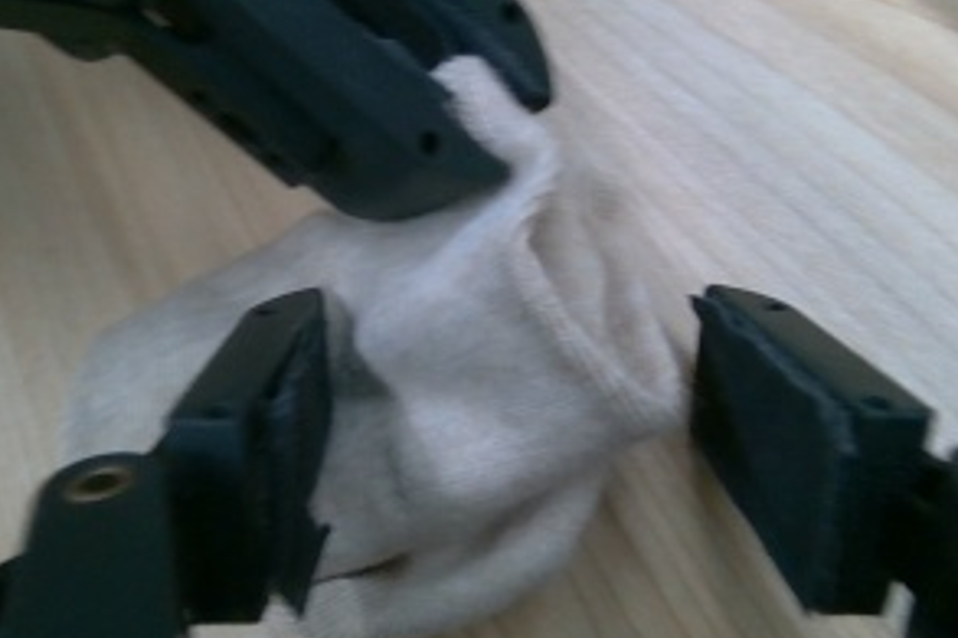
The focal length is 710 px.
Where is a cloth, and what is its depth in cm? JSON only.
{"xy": [505, 358], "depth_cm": 8.0}
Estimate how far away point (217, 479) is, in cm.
6.3
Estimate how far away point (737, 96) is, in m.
0.12
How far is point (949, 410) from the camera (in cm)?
9.9
